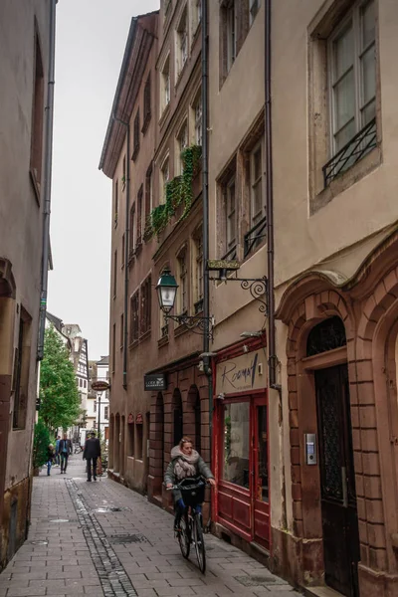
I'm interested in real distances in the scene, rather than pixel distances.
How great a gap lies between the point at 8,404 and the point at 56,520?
681cm

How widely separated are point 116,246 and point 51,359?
21901 mm

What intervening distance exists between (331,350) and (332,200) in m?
1.76

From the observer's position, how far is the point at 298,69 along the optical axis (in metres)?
9.04

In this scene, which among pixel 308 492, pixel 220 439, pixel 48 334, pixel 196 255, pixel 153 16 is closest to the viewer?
pixel 308 492

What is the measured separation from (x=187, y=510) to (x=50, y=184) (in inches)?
347

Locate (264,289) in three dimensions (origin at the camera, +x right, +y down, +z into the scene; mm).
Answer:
(982, -142, 10305)

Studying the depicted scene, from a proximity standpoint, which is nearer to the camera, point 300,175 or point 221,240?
point 300,175

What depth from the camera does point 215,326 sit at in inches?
527

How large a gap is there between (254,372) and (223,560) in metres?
2.86

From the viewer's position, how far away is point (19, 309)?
35.0ft

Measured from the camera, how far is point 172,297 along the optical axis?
12945 mm

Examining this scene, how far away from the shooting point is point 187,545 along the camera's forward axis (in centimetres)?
1015

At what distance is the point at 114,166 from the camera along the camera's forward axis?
3272 cm

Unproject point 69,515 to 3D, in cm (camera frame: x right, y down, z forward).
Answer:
(-305, 511, 1606)

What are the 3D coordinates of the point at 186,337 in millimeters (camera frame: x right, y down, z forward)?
(-289, 914, 15906)

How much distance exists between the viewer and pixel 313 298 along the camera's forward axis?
27.1 ft

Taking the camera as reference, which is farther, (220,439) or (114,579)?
(220,439)

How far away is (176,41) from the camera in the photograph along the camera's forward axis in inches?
747

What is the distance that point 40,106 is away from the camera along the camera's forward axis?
13250 millimetres

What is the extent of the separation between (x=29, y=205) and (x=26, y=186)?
627 mm

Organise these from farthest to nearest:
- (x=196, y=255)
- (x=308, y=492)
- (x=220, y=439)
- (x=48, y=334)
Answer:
(x=48, y=334) > (x=196, y=255) > (x=220, y=439) > (x=308, y=492)

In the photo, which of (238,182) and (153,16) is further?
(153,16)
